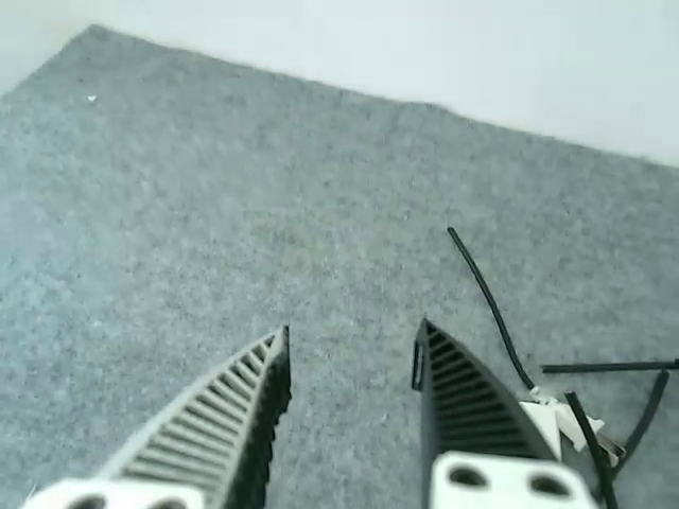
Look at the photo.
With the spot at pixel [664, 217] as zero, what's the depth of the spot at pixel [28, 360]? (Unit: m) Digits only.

-0.079

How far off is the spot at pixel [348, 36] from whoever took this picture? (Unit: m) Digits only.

0.427

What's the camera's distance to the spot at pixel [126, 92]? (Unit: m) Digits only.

0.447

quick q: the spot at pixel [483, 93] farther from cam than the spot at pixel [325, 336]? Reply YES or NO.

YES

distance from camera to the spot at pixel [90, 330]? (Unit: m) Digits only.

0.304

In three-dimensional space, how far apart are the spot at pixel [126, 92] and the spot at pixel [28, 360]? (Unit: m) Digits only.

0.266

